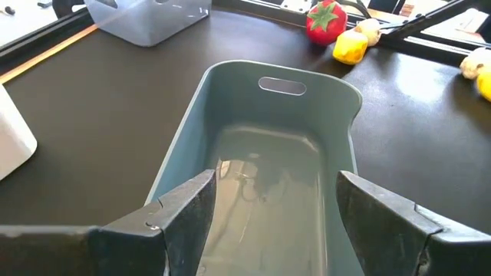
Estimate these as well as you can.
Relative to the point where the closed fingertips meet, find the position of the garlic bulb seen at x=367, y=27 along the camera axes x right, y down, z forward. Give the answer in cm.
(19.1, -21.0, 30.4)
